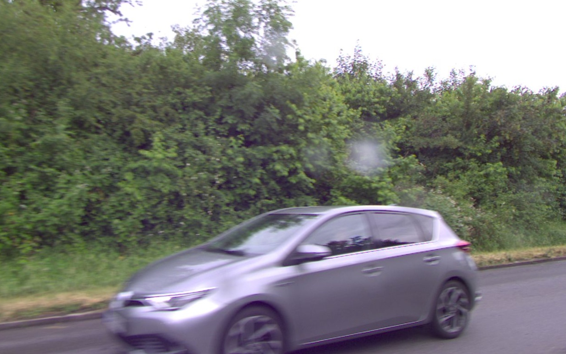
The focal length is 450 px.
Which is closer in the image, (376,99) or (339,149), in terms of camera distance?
(339,149)

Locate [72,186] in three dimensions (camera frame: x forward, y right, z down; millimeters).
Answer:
(8842, -4307, 192)

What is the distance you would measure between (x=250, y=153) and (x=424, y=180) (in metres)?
8.18

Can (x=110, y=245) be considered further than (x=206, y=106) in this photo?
No

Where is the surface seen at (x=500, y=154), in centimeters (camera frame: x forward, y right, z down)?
(1927, 866, -85)

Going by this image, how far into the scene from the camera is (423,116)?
19990 mm

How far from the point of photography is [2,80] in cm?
925

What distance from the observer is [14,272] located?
7.91 meters

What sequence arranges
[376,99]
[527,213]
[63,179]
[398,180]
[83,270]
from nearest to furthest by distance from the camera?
[83,270], [63,179], [398,180], [527,213], [376,99]

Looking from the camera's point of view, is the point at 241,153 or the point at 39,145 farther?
the point at 241,153

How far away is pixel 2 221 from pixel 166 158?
12.7 feet

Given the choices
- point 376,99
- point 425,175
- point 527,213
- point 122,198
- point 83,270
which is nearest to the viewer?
point 83,270

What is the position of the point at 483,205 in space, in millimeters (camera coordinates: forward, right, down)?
(16822, 7011, 986)

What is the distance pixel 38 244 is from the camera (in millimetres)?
8968

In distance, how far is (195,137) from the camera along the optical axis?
12.1m

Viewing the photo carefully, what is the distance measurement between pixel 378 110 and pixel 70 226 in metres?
17.0

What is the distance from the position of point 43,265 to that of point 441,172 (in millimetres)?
15517

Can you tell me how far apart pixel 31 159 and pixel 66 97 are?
1726 millimetres

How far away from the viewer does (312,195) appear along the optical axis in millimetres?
14044

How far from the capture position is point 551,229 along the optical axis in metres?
17.7

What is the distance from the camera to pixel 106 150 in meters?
10.8

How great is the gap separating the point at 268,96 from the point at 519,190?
9776mm

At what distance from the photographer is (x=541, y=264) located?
11.2 meters
